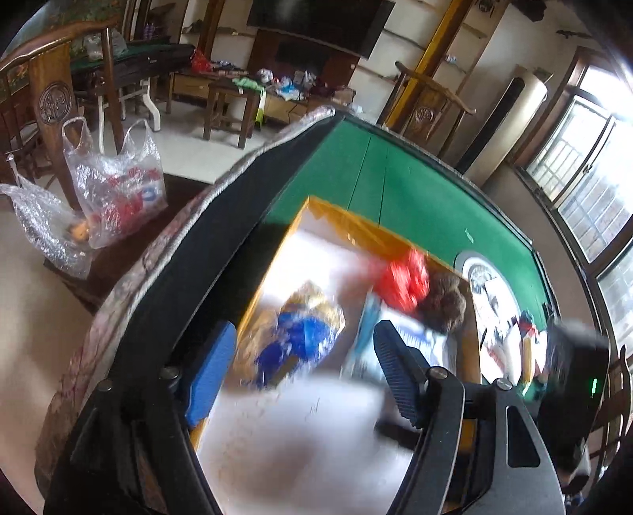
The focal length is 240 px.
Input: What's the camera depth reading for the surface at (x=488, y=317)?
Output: It's about 293 mm away.
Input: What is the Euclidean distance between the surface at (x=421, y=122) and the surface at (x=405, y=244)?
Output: The distance is about 1034 mm.
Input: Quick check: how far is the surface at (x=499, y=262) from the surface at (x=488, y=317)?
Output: Best guess: 217 mm.
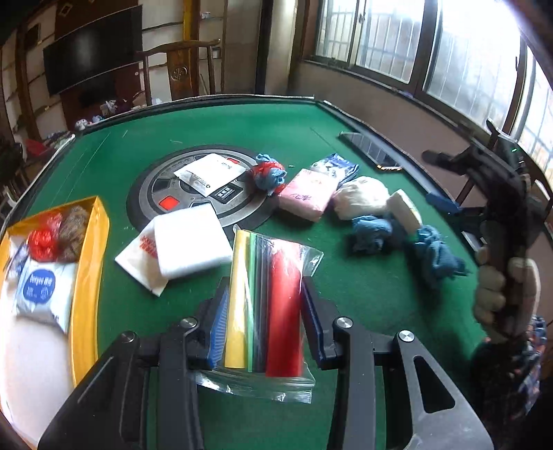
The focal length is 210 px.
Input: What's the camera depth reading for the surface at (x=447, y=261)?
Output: It's about 176 mm away.
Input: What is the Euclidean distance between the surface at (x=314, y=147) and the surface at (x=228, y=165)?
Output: The distance is about 187 mm.
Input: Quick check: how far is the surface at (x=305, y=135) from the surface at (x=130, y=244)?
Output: Best guess: 405 mm.
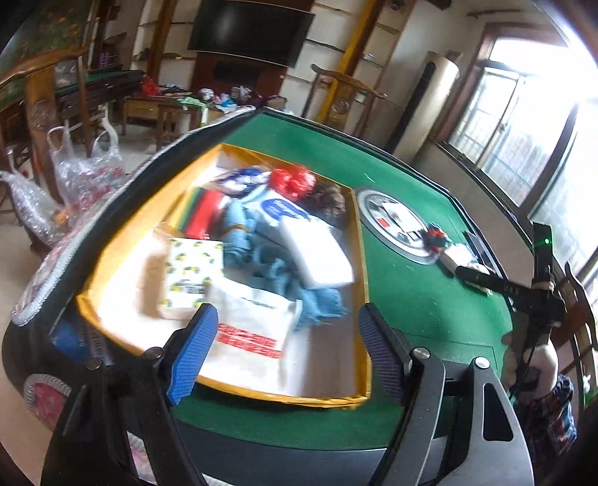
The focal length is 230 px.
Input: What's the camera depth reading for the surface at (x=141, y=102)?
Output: It's about 1753 mm away.
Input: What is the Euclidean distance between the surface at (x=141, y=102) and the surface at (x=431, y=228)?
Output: The distance is about 2760 mm.
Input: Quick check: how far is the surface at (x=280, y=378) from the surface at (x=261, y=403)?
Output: Best guess: 26 mm.
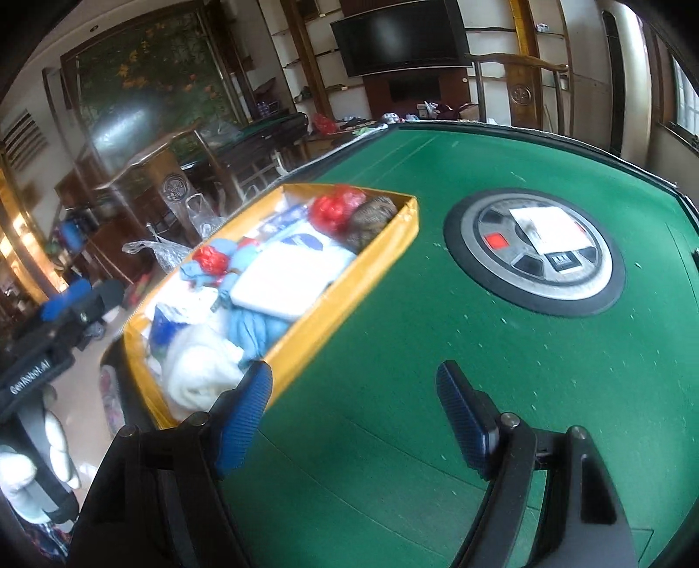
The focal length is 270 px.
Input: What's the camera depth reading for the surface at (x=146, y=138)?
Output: It's about 1817 mm away.
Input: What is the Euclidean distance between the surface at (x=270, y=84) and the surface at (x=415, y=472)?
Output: The distance is about 3723 mm.
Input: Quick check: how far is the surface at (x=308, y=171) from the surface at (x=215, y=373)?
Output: Best guess: 463 mm.
